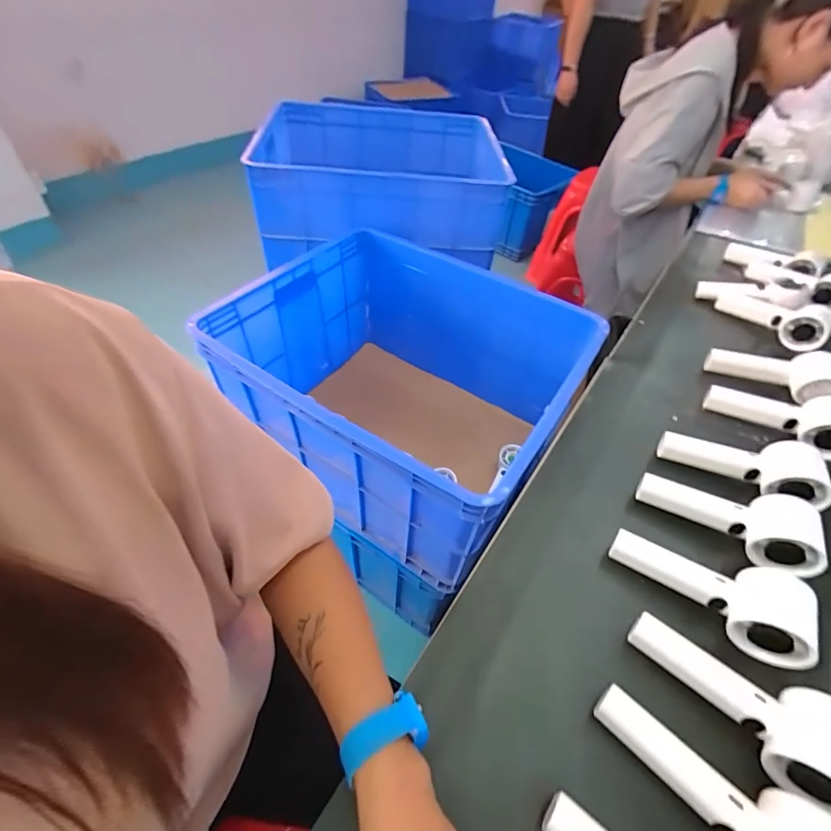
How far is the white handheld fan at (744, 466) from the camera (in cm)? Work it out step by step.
Opposite edges: (663, 434), (830, 482)
True size ~ 19.4 cm
Size in pixels = sqrt((830 - 663)**2 + (482 - 434)**2) = 174 px
Focal length ~ 420 px
Distance = focal length * true size / size in pixels = 420 * 19.4 / 174 = 46.8 cm
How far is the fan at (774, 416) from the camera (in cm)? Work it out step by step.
Opposite edges: (710, 387), (830, 437)
True size ~ 16.4 cm
Size in pixels = sqrt((830 - 710)**2 + (437 - 387)**2) = 130 px
Distance = focal length * true size / size in pixels = 420 * 16.4 / 130 = 53.0 cm
